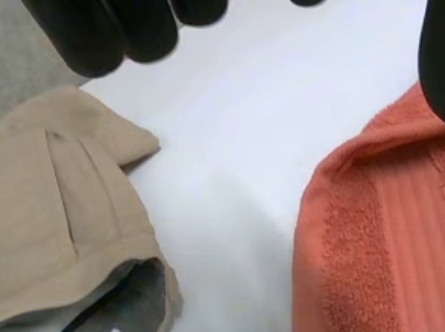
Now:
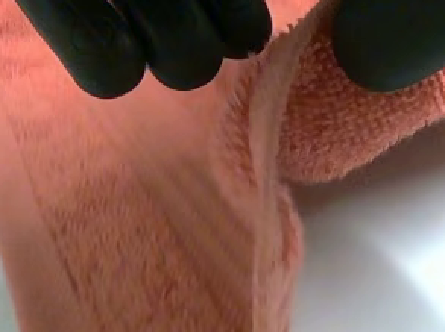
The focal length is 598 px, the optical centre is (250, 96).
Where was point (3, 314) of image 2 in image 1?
out of view
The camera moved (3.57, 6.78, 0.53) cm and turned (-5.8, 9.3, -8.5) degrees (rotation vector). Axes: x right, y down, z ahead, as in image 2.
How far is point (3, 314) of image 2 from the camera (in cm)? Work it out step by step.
Match in image 1: out of view, so can't triangulate
Estimated depth ≈ 16.2 cm
